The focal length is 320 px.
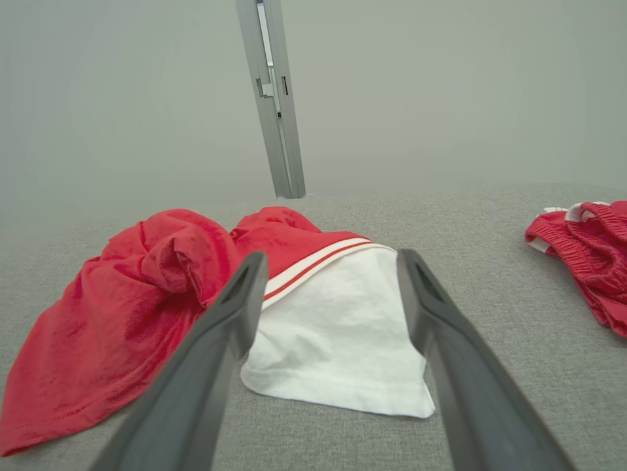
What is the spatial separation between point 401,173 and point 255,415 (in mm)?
638

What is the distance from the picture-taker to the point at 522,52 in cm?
58.1

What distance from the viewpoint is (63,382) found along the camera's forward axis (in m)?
0.208

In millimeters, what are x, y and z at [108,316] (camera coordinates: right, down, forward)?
(-133, 53, 206)

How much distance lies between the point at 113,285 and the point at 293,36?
57.7 cm

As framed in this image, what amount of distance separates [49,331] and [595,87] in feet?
2.962

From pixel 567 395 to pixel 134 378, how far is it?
263 mm

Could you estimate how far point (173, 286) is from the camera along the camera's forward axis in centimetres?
21.2

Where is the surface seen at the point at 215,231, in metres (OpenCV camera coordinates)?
(-0.077, -0.003, 0.253)

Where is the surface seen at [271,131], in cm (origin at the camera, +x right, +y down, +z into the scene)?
(-9.4, -22.9, 70.9)

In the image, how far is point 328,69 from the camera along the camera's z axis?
63.2cm

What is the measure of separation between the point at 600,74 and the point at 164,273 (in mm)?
821

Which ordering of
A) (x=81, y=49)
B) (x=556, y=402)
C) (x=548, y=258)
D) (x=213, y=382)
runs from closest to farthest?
(x=213, y=382), (x=556, y=402), (x=548, y=258), (x=81, y=49)

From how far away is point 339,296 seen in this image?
0.219m

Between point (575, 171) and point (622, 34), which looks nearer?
point (622, 34)

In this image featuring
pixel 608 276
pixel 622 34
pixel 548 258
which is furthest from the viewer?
pixel 622 34

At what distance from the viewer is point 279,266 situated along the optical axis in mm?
233

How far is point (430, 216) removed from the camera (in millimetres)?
372

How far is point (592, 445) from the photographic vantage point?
0.522 feet

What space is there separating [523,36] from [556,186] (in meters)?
0.331

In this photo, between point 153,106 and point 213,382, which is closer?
point 213,382

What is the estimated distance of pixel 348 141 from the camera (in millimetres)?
705

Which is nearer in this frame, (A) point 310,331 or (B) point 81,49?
(A) point 310,331
